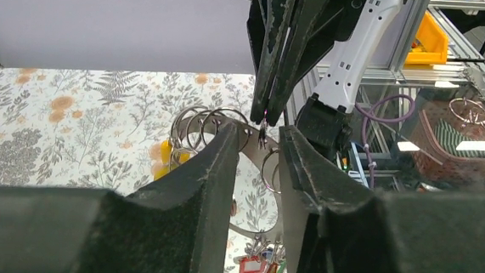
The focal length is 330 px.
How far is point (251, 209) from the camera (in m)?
0.544
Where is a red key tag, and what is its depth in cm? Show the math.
Location: (251, 266)
Edges: (239, 267), (265, 264)
Span in pixels = √((265 − 239)² + (267 − 264)²) = 26 px
Actual span ≈ 3.7 cm
Depth = focal length × actual span / span in pixels = 330 × 3.7 / 26 = 47.0 cm
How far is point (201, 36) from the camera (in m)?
0.808
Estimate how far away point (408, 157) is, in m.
0.648
